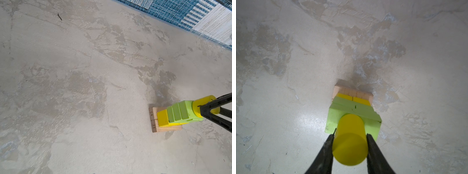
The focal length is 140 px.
> How far is the short yellow cylinder near 204,102 from where the fingertips are? Reply in plain English.
The gap from the gripper tips to the short yellow cylinder near 204,102 is around 194 millimetres.
